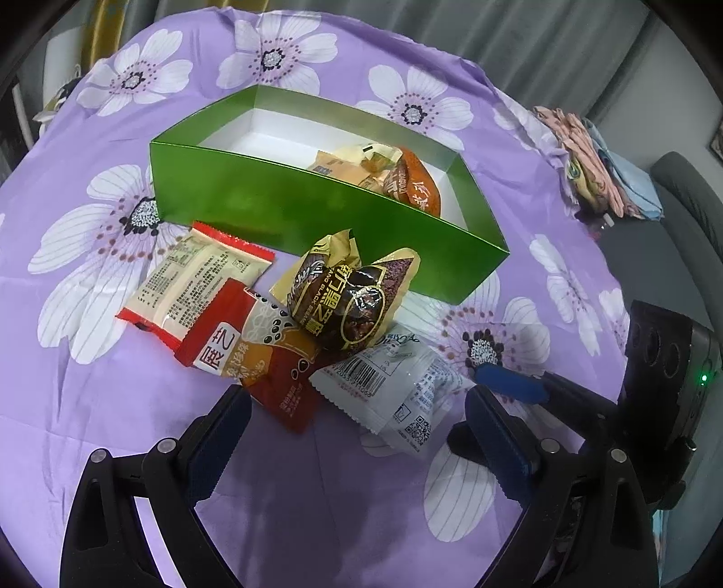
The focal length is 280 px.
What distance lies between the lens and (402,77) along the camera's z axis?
39.7 cm

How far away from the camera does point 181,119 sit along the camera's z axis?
261mm

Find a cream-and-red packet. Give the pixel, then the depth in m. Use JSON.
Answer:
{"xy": [194, 281], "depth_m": 0.146}

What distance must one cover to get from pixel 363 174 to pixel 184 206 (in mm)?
143

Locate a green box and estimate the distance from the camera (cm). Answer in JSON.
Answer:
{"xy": [280, 213], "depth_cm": 16.8}

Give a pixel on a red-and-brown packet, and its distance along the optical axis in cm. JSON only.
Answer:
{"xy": [267, 358], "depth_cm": 13.5}

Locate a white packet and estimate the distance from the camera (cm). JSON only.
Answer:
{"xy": [398, 389], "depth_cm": 12.8}

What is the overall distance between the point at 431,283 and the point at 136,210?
0.832 feet

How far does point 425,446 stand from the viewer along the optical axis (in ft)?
0.490

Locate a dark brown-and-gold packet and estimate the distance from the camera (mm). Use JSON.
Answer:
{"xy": [348, 299], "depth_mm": 140}

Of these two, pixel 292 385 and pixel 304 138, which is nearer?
pixel 292 385

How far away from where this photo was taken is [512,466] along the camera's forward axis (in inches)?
2.53

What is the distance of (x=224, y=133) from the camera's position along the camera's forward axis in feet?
0.732

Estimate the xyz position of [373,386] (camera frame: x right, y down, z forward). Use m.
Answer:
(0.007, 0.038, 0.131)

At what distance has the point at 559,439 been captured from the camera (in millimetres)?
185

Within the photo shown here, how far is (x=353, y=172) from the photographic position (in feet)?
0.685

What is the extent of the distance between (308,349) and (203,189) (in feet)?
0.419

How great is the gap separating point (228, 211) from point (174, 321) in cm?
8.4

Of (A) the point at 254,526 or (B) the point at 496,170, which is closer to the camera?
(A) the point at 254,526

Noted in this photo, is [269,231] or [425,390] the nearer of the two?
[425,390]

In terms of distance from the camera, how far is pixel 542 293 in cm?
31.1

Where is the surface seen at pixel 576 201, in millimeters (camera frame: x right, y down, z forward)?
(614, -303, 564)

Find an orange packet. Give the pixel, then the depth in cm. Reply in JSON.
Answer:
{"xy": [414, 183], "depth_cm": 17.1}
